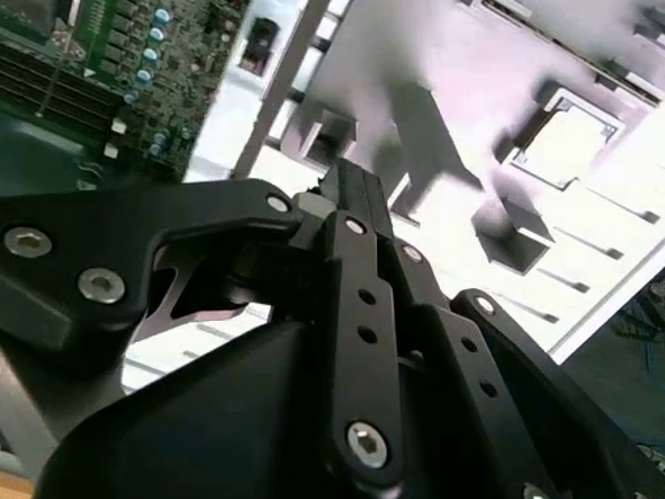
Is pixel <41, 59> more remote from the camera than pixel <382, 390>? Answer yes or no. yes
What depth would a depth sensor at the camera report for pixel <522, 212>? Round it. 0.40 m
From the camera's viewpoint, is the cpu at <570, 146> closer in than pixel <214, 125>? Answer yes or no. no
distance camera pixel <457, 50>
Round it. 0.34 m
Tell me how far into the scene pixel <193, 66> sits, measured from the camera. Round it. 0.33 m
depth from camera for pixel <490, 105>
Round it. 0.36 m
